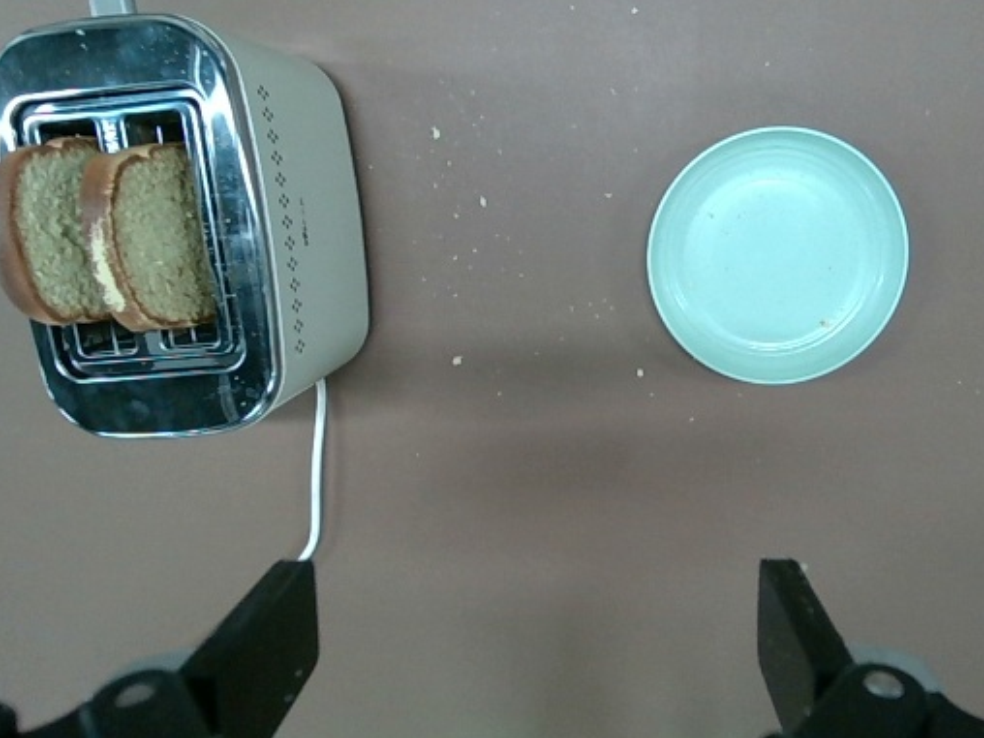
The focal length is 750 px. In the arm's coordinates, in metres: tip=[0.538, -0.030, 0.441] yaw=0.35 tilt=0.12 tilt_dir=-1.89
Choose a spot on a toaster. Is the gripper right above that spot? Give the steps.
Toaster: at (123, 78)
Going straight down, the gripper lands at: (614, 269)
Error right in the picture ≈ -0.267 m
Error up in the picture ≈ 0.140 m
Picture right, in the arm's axes = (cos(yaw), sin(yaw)) = (cos(0.35), sin(0.35)) = (0.939, 0.343)
Picture up, in the arm's axes = (-sin(yaw), cos(yaw)) = (-0.343, 0.939)
Move = error right · picture right + error up · picture up = -0.267 · (0.939, 0.343) + 0.140 · (-0.343, 0.939) = (-0.299, 0.040) m
New position = tip + move = (0.538, -0.030) + (-0.299, 0.040) = (0.239, 0.010) m
Length of the move = √((-0.299)² + 0.040²) = 0.302 m
Lined up (within 0.02 m)? 0.302 ≥ 0.02, so no
